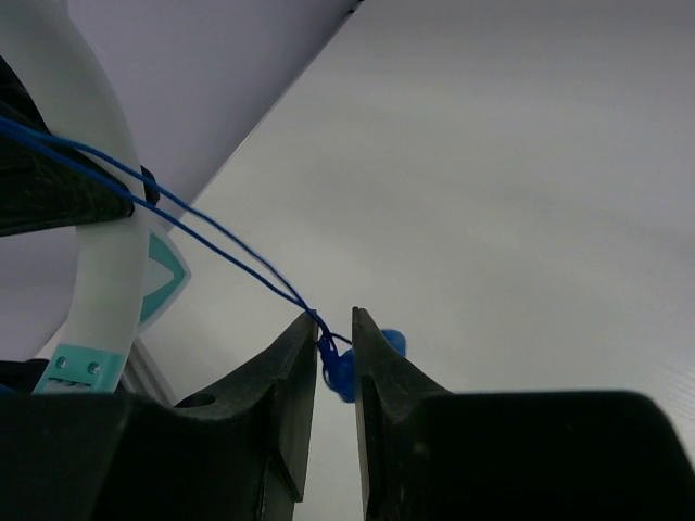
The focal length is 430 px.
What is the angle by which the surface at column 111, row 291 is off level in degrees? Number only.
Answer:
56
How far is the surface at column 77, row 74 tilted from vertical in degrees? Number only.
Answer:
4
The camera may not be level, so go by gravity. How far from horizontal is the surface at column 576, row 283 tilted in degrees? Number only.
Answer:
0
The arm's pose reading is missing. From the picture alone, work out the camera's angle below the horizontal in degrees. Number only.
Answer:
46
